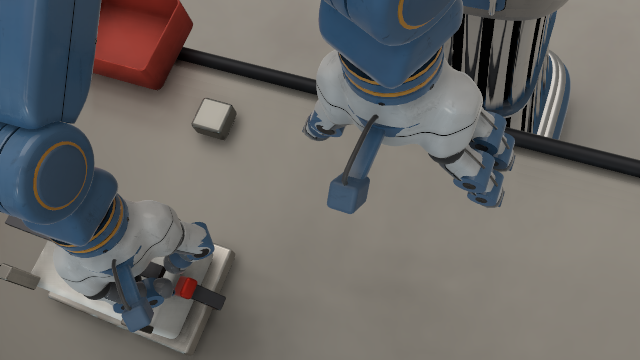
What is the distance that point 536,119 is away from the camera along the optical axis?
139.8cm

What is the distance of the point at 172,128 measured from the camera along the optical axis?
0.829 metres

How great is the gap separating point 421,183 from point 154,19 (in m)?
0.467

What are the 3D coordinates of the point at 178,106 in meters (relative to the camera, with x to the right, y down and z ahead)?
(-0.194, -0.101, 0.841)

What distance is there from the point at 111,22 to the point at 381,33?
2.483 ft

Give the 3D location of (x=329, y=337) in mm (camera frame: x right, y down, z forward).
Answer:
(11, 177, 689)

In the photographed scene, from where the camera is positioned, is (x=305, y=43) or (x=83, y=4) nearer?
(x=83, y=4)

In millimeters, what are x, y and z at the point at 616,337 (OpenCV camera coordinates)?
(308, 164, 637)

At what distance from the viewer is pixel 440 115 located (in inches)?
14.48

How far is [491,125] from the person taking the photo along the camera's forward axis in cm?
42.1

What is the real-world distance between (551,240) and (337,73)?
0.414 m

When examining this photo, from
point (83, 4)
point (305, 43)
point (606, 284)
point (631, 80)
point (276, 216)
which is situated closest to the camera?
point (83, 4)

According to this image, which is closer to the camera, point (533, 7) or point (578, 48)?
point (533, 7)

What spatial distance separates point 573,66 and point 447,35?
5.011ft

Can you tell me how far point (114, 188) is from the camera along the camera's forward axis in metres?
0.462

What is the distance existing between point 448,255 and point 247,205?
0.829 feet

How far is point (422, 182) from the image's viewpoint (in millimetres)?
738

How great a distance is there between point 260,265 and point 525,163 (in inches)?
13.26

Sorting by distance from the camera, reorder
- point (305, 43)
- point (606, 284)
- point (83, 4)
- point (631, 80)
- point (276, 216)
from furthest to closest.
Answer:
point (305, 43)
point (631, 80)
point (276, 216)
point (606, 284)
point (83, 4)

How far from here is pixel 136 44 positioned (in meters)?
0.890

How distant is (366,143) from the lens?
37.4 cm

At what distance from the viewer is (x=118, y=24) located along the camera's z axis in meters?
0.910

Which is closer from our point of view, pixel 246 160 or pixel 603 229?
pixel 603 229
